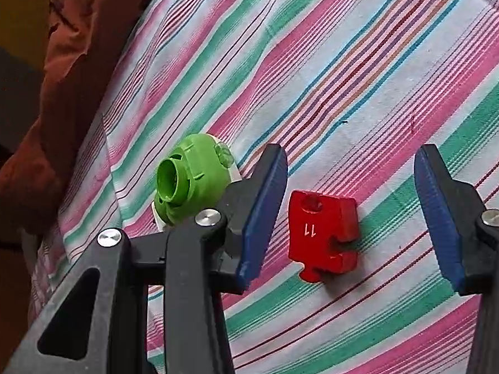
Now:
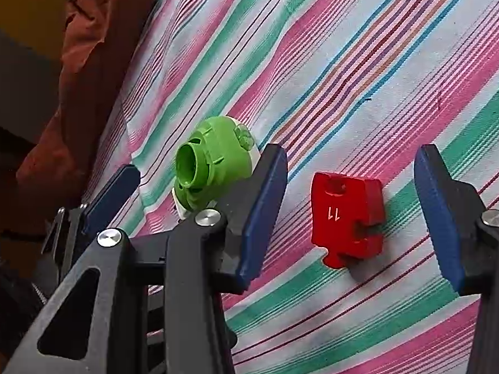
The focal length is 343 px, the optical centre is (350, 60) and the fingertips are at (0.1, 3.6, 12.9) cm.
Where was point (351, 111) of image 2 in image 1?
[328, 132]
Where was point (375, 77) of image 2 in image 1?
[352, 100]
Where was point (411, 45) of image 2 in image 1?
[387, 71]
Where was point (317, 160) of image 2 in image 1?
[295, 178]
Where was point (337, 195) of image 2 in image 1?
[313, 212]
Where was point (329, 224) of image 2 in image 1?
[306, 240]
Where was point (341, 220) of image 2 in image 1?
[317, 236]
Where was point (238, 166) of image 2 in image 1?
[218, 182]
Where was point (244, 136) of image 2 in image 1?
[224, 153]
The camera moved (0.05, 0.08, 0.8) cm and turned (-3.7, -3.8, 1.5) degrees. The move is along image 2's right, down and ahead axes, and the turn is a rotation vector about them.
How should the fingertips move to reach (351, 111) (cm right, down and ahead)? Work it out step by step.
In image 1: (328, 132)
Lens distortion: small
Corrected for the turn = (328, 132) rotated by (3.7, 3.8, -1.5) degrees = (352, 109)
Parallax in y = 109 - 111 = -2 px, too small to triangulate
Estimated depth ≈ 17.3 cm
Right of the camera = (x - centre x) * depth / focal length = (351 - 350) * 17.3 / 343 = 0.1 cm
Down from the camera = (y - centre y) * depth / focal length = (111 - 60) * 17.3 / 343 = 2.6 cm
Offset = (right, down, depth) - fingertips = (0.1, 2.6, 17.3) - (0.1, 3.6, 12.9) = (0.0, -1.0, 4.4) cm
Would closing now pinch that exact spot? no
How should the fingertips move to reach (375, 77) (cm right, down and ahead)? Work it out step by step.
In image 1: (352, 100)
Lens distortion: small
Corrected for the turn = (352, 100) rotated by (3.7, 3.8, -1.5) degrees = (375, 77)
Parallax in x = 375 - 375 = 0 px, too small to triangulate
Estimated depth ≈ 17.1 cm
Right of the camera = (x - centre x) * depth / focal length = (375 - 350) * 17.1 / 343 = 1.2 cm
Down from the camera = (y - centre y) * depth / focal length = (77 - 60) * 17.1 / 343 = 0.8 cm
Offset = (right, down, depth) - fingertips = (1.2, 0.8, 17.1) - (0.1, 3.6, 12.9) = (1.1, -2.8, 4.2) cm
Would closing now pinch that exact spot? no
